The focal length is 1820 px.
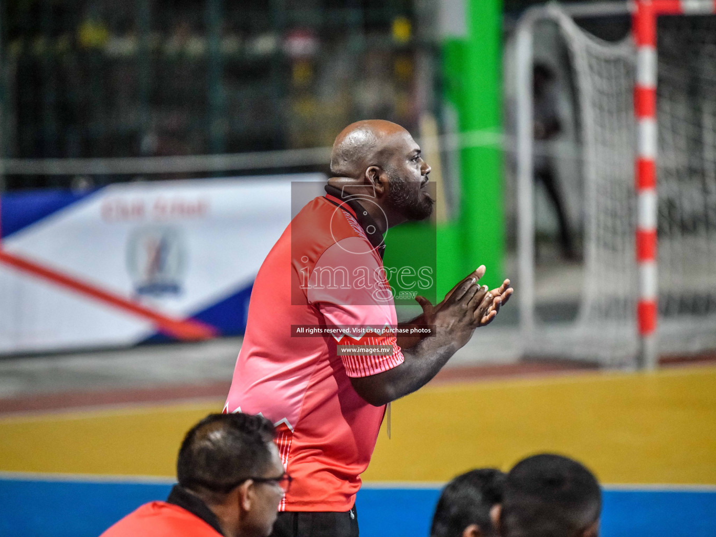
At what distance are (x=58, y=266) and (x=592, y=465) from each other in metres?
8.79

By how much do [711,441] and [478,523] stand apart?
27.0 ft

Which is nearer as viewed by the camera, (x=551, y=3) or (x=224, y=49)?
(x=551, y=3)

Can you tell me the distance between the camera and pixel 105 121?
88.3ft

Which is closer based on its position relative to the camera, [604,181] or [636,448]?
[636,448]

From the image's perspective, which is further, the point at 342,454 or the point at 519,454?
the point at 519,454

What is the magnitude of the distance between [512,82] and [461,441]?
2134 centimetres

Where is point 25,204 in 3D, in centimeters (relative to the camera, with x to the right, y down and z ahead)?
(-345, -67, 1887)

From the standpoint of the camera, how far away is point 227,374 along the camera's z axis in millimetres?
17973

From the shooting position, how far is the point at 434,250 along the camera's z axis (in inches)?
268

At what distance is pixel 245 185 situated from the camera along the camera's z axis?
19582 mm

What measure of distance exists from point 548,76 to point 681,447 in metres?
15.8

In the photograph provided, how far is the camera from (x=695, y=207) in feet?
74.8

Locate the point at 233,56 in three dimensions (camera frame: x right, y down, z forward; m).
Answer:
(-1.87, -3.19, 27.37)

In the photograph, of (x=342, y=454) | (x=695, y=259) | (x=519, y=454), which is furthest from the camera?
(x=695, y=259)

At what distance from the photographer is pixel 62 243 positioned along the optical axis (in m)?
18.9

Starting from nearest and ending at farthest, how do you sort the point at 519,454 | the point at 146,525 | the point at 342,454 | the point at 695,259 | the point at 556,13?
1. the point at 146,525
2. the point at 342,454
3. the point at 519,454
4. the point at 556,13
5. the point at 695,259

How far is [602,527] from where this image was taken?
9.32 meters

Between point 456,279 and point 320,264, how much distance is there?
63.4ft

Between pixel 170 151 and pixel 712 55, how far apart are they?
328 inches

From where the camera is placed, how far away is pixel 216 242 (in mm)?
19348

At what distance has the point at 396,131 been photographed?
5.13 m

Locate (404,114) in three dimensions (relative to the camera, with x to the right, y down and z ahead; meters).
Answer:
(0.73, -2.41, 28.34)
